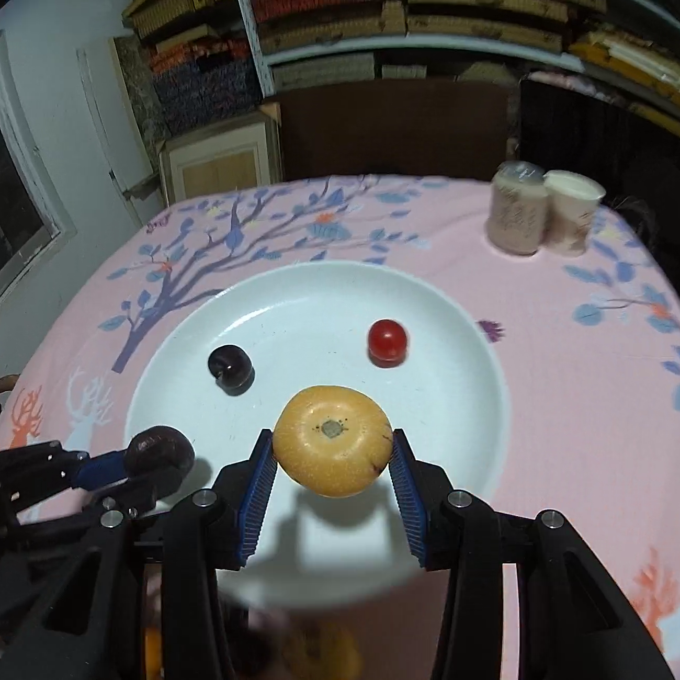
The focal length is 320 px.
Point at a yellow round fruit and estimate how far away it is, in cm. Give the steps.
Position in the image: (332, 448)
Opposite edges: (282, 411), (384, 470)
Apparent size = √((384 - 282)² + (470 - 411)²) = 118 px
Physical size ≈ 4.1 cm
Depth = focal length × physical size / apparent size = 320 × 4.1 / 118 = 11.1 cm
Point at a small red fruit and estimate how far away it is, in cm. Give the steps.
Position in the image: (387, 341)
Opposite edges: (367, 343), (408, 343)
Apparent size = 408 - 367 = 41 px
Physical size ≈ 2.8 cm
Depth = focal length × physical size / apparent size = 320 × 2.8 / 41 = 21.9 cm
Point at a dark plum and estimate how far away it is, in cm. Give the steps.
Position in the image: (230, 367)
Opposite edges: (215, 379), (249, 358)
Apparent size = √((249 - 215)² + (379 - 358)²) = 40 px
Physical size ≈ 2.9 cm
Depth = focal length × physical size / apparent size = 320 × 2.9 / 40 = 23.2 cm
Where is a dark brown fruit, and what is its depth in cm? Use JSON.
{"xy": [159, 449], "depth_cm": 14.8}
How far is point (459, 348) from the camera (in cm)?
20.8
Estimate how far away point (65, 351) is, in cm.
31.5
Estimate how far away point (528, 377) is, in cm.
21.0
